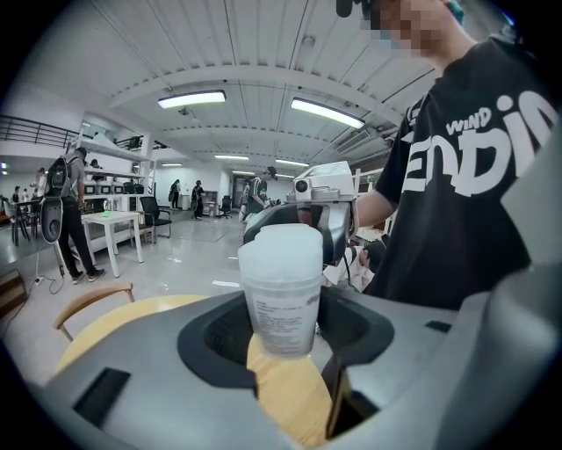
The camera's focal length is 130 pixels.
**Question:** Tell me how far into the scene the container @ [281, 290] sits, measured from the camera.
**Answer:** 7.3 centimetres

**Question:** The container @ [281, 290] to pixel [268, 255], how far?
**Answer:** 2.2 centimetres

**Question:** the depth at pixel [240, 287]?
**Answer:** 151.9 centimetres

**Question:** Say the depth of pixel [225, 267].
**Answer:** 191.7 centimetres

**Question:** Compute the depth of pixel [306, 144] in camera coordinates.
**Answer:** 351.9 centimetres

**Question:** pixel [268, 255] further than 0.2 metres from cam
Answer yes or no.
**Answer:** no

